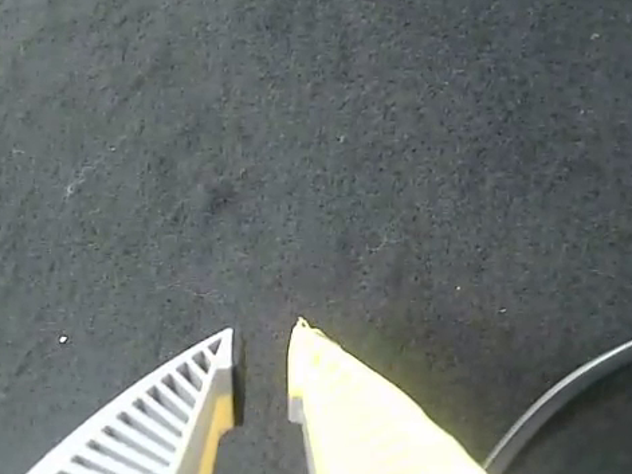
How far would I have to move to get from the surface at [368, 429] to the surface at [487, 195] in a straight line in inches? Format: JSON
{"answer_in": 3}
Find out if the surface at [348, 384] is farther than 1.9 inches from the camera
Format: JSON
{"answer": true}
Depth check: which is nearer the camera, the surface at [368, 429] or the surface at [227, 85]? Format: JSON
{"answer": "surface at [368, 429]"}
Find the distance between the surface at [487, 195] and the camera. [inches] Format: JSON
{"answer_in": 7}
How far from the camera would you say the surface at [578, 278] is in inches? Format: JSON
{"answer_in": 6}
